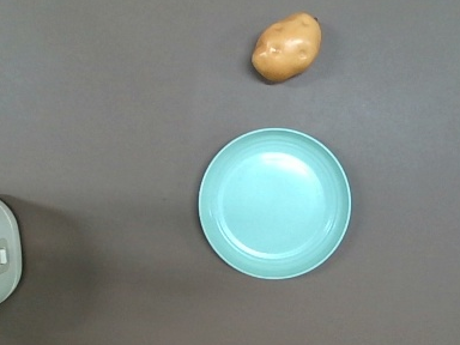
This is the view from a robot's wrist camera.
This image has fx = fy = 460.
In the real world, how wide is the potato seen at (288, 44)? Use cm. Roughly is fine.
9 cm, roughly.
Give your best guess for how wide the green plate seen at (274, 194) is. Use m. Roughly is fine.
Roughly 0.20 m.
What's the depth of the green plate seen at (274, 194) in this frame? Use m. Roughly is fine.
About 0.62 m from the camera.
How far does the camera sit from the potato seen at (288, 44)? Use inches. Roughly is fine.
It's roughly 22 in from the lens.
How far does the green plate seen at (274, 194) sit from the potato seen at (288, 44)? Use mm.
approx 189 mm
